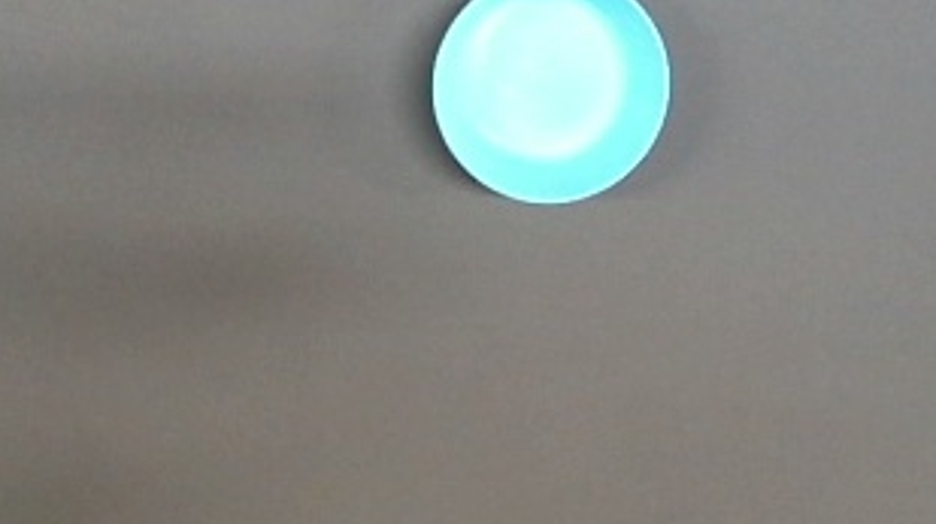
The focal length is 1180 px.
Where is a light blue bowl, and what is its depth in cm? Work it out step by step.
Pixel: (555, 89)
Endpoints: (431, 86), (670, 86)
Size in pixels = 670 - 431 = 239 px
Physical size ≈ 12.5 cm
Distance = focal length * physical size / size in pixels = 1180 * 12.5 / 239 = 61.7 cm
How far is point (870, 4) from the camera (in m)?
0.631
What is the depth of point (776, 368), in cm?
67.3
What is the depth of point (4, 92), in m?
0.640
